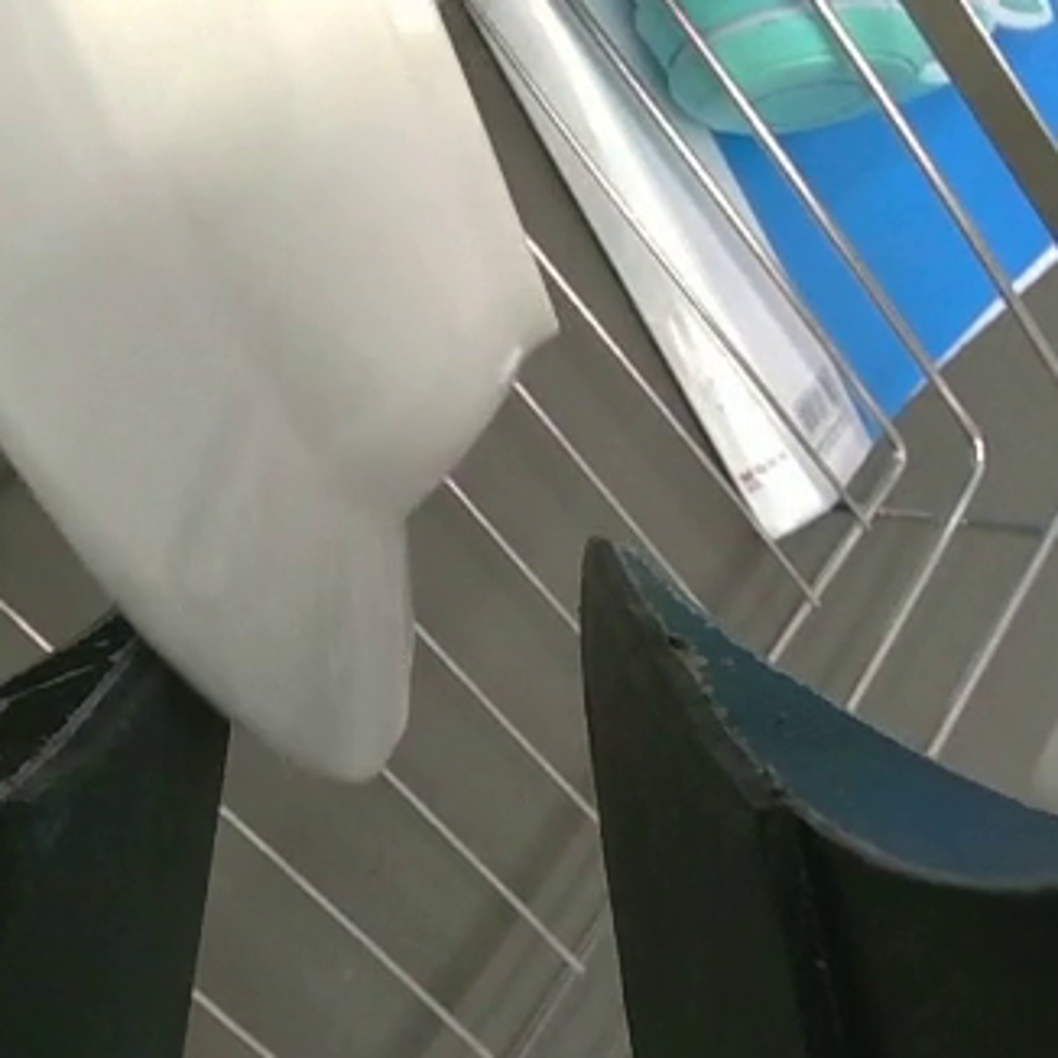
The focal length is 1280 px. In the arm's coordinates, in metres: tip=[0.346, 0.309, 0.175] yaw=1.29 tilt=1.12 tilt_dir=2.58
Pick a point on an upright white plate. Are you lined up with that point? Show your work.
Upright white plate: pixel (118, 92)
Where the gripper would land if lowered vertically: (64, 588)
Error right in the picture ≈ -0.049 m (measured in the arm's xy plane; from this camera angle, the point appears right of the landing spot)
Error up in the picture ≈ 0.033 m
Picture right, in the arm's axes = (cos(yaw), sin(yaw)) = (cos(1.29), sin(1.29)) = (0.277, 0.961)
Picture up, in the arm's axes = (-sin(yaw), cos(yaw)) = (-0.961, 0.277)
Move = error right * picture right + error up * picture up = -0.049 * (0.277, 0.961) + 0.033 * (-0.961, 0.277) = (-0.045, -0.038) m
New position = tip + move = (0.346, 0.309) + (-0.045, -0.038) = (0.301, 0.271) m
Length of the move = sqrt((-0.045)^2 + (-0.038)^2) = 0.059 m
Lined up (within 0.02 m)? 0.059 >= 0.02, so no
